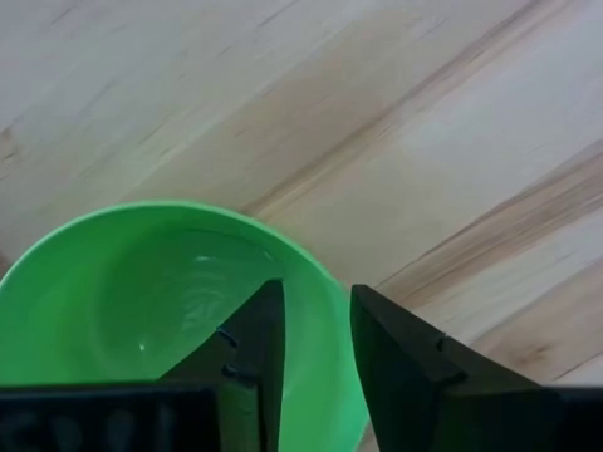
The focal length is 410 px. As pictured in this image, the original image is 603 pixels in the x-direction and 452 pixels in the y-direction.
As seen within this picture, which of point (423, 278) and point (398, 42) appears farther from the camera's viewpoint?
point (423, 278)

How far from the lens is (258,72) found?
14.0 centimetres

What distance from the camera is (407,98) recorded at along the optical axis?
144 mm

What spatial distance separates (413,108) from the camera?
145 millimetres

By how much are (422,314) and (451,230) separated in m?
0.036

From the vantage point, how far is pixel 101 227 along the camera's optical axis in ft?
0.435

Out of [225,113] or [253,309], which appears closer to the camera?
[253,309]

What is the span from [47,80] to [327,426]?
0.159 metres

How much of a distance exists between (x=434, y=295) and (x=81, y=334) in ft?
0.450

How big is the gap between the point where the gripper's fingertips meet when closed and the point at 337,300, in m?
0.043

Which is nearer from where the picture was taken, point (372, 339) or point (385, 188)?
point (372, 339)

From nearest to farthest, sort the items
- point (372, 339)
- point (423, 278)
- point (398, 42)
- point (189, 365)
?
point (189, 365)
point (372, 339)
point (398, 42)
point (423, 278)

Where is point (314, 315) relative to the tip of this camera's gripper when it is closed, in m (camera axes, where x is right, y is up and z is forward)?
(-0.001, -0.015, 0.048)

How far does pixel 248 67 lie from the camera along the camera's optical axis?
13.9cm

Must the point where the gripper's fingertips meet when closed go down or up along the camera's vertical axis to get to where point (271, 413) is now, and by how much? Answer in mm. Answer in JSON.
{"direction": "down", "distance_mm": 17}

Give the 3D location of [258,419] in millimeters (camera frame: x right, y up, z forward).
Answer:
(-7, -29, 61)

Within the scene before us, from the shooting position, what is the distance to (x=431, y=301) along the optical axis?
0.165m

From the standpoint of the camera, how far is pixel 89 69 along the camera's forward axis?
5.41 inches

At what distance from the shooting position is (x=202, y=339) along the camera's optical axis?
162mm

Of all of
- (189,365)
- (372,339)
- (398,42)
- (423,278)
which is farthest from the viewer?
(423,278)

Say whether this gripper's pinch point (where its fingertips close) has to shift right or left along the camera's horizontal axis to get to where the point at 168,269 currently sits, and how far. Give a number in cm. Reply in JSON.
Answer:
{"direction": "left", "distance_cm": 5.7}

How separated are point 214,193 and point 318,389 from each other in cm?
8.5

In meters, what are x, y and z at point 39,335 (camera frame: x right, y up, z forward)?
(-0.089, -0.037, 0.133)

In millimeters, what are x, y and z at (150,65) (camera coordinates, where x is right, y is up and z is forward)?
(-52, 55, 138)

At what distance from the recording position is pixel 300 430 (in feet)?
0.517

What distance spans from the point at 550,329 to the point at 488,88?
0.102 metres

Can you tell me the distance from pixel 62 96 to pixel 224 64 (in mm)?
59
